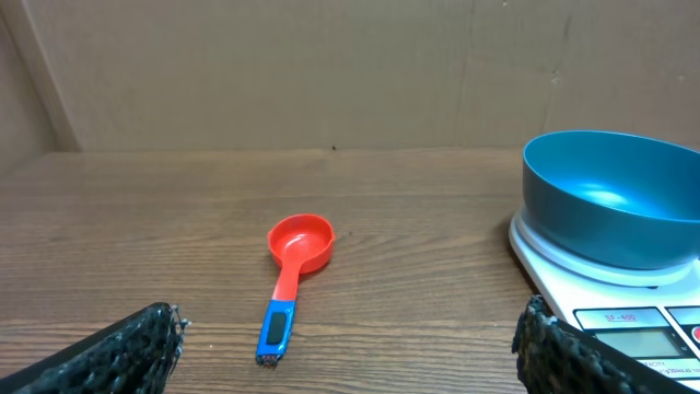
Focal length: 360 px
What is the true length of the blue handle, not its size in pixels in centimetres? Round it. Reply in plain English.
Around 5cm, longest side.
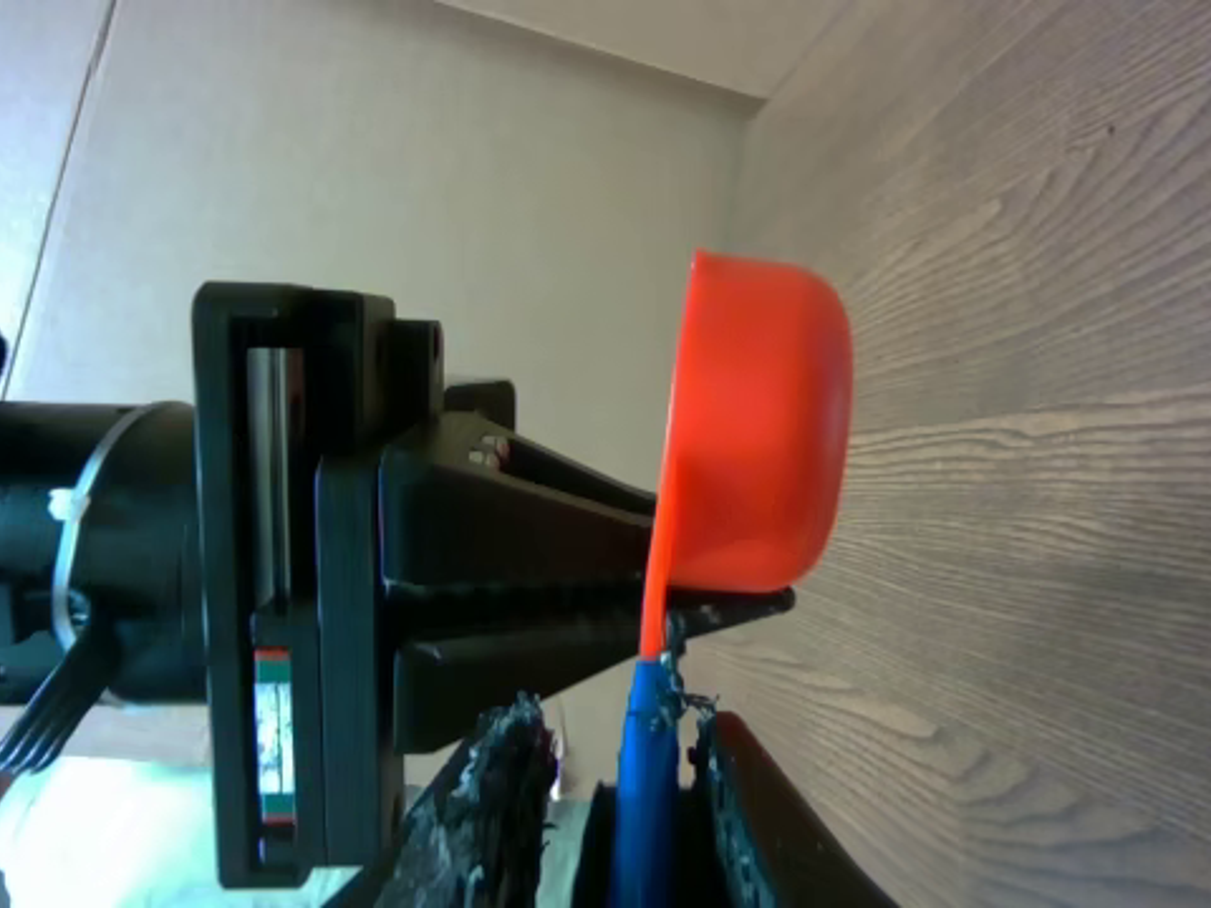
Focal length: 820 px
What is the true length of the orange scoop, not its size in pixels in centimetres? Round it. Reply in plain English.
Around 5cm, longest side.
